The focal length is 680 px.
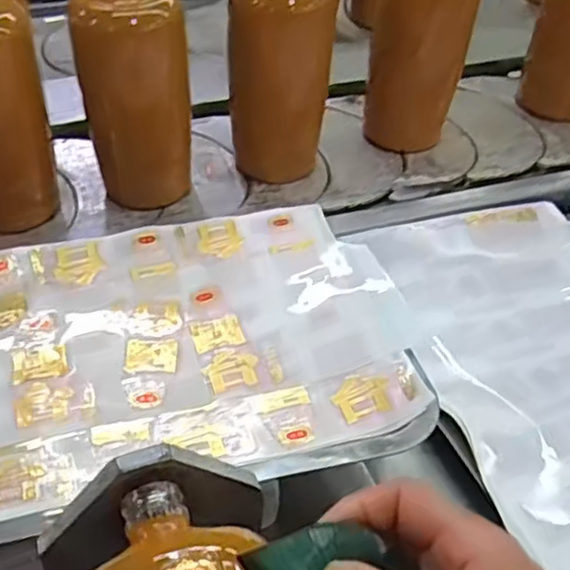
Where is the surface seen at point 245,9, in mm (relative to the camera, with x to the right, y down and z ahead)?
(-30, -205, 519)

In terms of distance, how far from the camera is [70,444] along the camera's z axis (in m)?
0.356

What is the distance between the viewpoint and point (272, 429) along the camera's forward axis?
0.369 metres

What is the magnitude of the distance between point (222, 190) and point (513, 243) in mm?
249

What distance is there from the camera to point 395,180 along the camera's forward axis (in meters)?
0.602

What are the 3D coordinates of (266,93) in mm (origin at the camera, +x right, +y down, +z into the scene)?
(-16, -154, 556)

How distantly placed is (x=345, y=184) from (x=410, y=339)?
240mm

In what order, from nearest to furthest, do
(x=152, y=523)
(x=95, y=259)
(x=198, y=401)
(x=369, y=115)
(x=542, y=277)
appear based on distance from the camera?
(x=152, y=523) < (x=198, y=401) < (x=95, y=259) < (x=542, y=277) < (x=369, y=115)

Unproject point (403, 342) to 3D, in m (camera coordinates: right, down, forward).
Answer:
(0.072, 0.035, 0.413)

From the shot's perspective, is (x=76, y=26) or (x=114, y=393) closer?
(x=114, y=393)

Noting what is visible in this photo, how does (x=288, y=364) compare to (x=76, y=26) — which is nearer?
(x=288, y=364)

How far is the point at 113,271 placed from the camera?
0.452m

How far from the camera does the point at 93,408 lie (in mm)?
375

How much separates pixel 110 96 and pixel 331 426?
0.993 ft

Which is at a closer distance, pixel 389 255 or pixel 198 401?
pixel 198 401

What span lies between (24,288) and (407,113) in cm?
37.9

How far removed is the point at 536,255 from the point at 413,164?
0.466 feet

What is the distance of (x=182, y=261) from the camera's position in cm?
46.3

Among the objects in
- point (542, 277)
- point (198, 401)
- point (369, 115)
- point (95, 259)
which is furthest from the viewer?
point (369, 115)

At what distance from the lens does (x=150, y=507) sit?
26.3 centimetres

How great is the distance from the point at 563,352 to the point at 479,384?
7.9cm

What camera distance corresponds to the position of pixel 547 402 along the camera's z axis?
0.453 meters

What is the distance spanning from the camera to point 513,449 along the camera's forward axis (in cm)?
41.7
